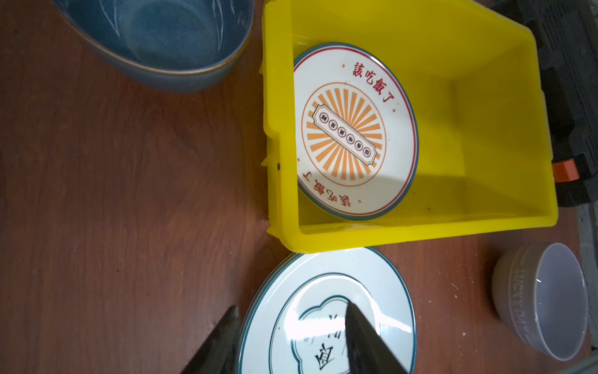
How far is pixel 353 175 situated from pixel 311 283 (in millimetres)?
128

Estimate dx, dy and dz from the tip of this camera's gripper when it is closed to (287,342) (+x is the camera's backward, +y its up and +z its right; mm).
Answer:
(-118, -89, -6)

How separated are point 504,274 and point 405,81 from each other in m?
0.313

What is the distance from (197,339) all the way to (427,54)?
0.443 metres

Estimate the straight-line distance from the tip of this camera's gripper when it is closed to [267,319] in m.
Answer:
0.121

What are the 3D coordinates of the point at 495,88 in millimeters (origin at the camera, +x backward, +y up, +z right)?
(-315, 148, 302)

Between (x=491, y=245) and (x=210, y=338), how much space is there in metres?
0.481

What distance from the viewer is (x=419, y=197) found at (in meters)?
0.311

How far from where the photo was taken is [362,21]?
0.813 ft

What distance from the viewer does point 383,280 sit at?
24.4 centimetres

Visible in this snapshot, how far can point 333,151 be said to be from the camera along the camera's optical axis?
0.252m

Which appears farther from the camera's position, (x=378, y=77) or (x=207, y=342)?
(x=378, y=77)

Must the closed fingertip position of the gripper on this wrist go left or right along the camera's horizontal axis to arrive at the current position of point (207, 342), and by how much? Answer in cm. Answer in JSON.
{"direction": "left", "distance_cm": 2.9}

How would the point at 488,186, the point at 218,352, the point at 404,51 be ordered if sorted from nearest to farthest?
the point at 218,352, the point at 404,51, the point at 488,186

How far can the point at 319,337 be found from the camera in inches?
9.15

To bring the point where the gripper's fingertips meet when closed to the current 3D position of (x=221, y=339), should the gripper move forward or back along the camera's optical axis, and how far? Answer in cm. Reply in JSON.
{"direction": "back", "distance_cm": 2.1}

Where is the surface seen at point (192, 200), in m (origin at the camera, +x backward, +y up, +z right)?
(-0.207, -0.006, -0.100)

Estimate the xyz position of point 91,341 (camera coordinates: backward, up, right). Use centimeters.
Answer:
(-17.1, -11.2, -16.5)

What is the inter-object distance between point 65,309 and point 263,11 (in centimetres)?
26.3

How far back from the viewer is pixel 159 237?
0.195m

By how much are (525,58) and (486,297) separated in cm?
34.1

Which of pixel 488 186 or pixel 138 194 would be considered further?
pixel 488 186

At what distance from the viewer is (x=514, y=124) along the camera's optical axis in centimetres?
30.0

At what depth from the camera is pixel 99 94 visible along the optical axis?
0.619 feet

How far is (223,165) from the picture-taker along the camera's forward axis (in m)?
0.220

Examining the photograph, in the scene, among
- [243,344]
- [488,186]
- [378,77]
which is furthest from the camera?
[488,186]

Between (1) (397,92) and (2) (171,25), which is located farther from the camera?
(1) (397,92)
